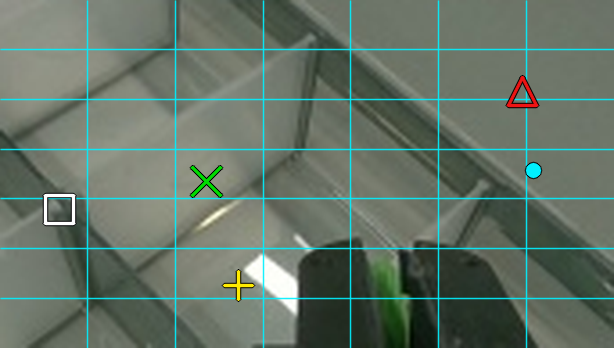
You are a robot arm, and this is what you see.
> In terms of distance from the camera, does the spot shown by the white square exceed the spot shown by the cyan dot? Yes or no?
no
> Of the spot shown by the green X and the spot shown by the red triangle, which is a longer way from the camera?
the spot shown by the red triangle
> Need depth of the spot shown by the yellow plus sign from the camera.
179 millimetres
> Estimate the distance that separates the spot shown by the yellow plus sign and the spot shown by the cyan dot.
83 millimetres
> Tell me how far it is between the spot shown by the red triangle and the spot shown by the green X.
96 millimetres
